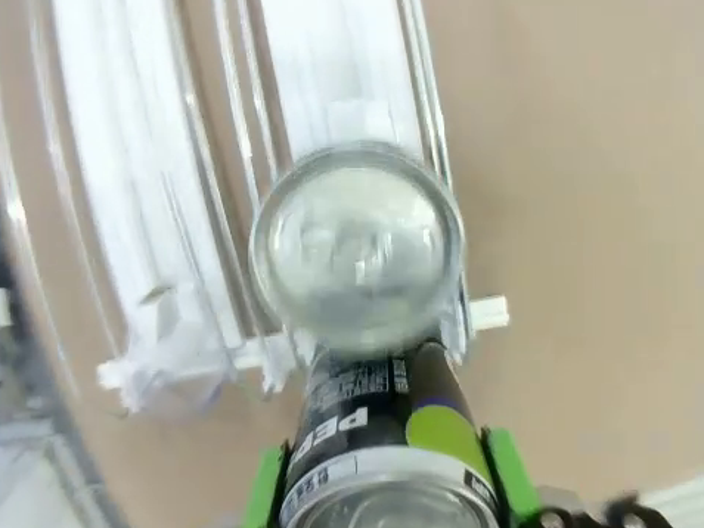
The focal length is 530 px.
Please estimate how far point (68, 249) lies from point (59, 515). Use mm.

1486 mm

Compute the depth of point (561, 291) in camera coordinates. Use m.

0.288 m

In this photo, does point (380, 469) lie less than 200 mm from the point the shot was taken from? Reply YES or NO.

YES

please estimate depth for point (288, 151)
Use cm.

26.9 cm

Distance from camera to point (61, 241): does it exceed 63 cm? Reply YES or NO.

NO

